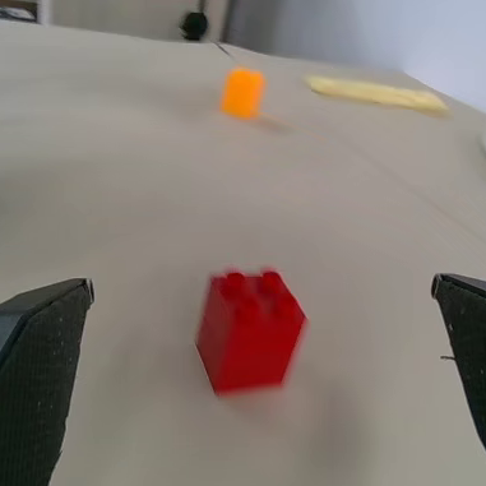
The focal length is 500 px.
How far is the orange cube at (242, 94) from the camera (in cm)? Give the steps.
Physical span ≈ 4.8 cm
Opposite edges: (239, 117), (247, 69)
Span in the image = √((247 − 239)² + (117 − 69)²) = 49 px
Depth = focal length × physical span ÷ span in the image = 500 × 4.8 ÷ 49 = 49.0 cm
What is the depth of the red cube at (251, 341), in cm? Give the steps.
Physical span ≈ 4.5 cm
Opposite edges: (249, 276), (253, 388)
Span in the image = √((253 − 249)² + (388 − 276)²) = 112 px
Depth = focal length × physical span ÷ span in the image = 500 × 4.5 ÷ 112 = 20.1 cm
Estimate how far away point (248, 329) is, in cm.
18.5
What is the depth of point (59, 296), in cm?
8.7
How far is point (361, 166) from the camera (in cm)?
46.0
